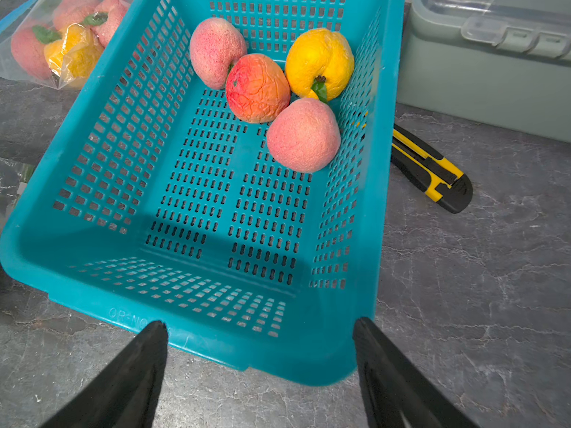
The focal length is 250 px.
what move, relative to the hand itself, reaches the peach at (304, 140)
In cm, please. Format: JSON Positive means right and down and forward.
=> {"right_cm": 4.0, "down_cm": -3.3, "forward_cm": 16.5}
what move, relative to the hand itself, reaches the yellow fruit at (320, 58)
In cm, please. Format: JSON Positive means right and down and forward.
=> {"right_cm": 6.3, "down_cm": -9.8, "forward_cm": 23.0}
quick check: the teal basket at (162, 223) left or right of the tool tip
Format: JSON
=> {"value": "left"}
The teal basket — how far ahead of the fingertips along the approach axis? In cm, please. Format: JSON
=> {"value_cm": 18.0}
